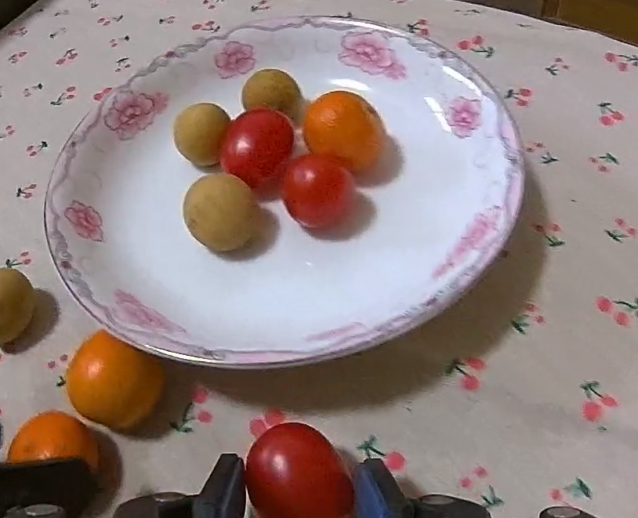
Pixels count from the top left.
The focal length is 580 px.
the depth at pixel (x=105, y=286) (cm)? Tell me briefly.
The depth of pixel (x=105, y=286) is 20.3 centimeters.
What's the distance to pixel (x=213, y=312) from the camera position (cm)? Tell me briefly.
The estimated depth of pixel (x=213, y=312) from the camera is 21.2 centimeters.
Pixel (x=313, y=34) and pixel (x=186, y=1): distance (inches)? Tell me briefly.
The distance of pixel (x=313, y=34) from pixel (x=186, y=1) is about 5.5 inches.
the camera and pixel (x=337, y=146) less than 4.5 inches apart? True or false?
False
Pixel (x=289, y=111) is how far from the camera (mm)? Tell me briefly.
Pixel (x=289, y=111) has a depth from the camera of 263 millimeters.
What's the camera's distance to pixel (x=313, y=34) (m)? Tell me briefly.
In camera coordinates, pixel (x=313, y=34) has a depth of 0.278 meters.
